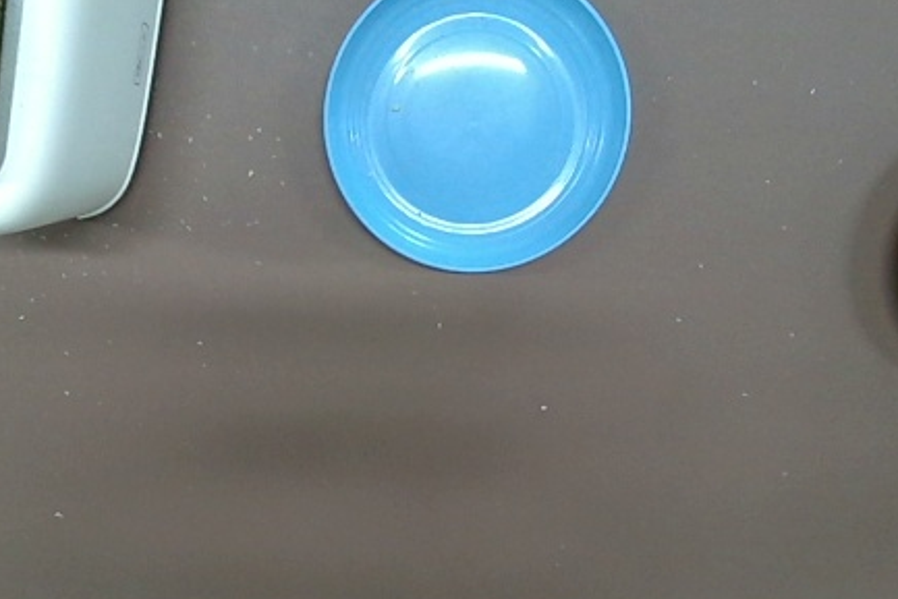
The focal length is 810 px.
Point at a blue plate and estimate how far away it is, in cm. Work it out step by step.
Location: (478, 106)
Opposite edges: (324, 115), (629, 115)
Apparent size = 629 − 324 = 305 px
Physical size ≈ 19.7 cm
Depth = focal length × physical size ÷ apparent size = 810 × 19.7 ÷ 305 = 52.3 cm
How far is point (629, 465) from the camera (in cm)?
60.1
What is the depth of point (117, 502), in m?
0.62
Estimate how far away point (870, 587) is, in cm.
62.2
